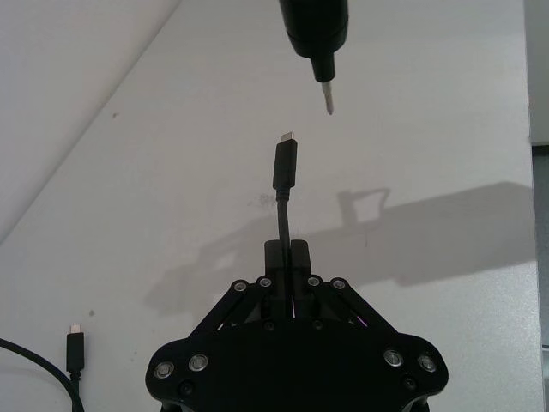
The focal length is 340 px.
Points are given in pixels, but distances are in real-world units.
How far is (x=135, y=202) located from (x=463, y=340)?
1.153ft

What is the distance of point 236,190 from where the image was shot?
1.229 ft

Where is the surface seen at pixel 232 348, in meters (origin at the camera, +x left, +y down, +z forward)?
(0.013, 0.044, 0.105)

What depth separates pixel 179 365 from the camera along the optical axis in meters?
0.101

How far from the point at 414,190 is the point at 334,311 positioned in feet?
0.734

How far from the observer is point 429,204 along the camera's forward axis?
0.314 metres

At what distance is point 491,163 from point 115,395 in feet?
1.301

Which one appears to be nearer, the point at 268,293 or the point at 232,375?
the point at 232,375

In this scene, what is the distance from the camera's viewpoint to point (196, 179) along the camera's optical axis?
0.395m

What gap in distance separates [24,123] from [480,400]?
1.827ft

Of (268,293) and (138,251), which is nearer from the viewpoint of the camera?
(268,293)

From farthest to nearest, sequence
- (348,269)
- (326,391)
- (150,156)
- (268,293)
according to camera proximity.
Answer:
(150,156) > (348,269) > (268,293) > (326,391)

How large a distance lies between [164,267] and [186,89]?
288mm

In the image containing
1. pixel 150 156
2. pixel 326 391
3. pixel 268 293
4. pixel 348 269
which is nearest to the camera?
pixel 326 391

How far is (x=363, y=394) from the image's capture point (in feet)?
0.301

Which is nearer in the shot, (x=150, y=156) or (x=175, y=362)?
(x=175, y=362)

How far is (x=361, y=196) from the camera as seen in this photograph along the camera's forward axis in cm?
33.2

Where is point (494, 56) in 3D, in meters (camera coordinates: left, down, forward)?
(-0.273, -0.187, 0.413)

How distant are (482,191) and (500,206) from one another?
2.0cm

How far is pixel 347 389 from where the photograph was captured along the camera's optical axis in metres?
0.093

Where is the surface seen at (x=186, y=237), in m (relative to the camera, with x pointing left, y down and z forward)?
(0.091, 0.031, 0.353)

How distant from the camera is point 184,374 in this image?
9.9 cm

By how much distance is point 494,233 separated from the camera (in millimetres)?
289
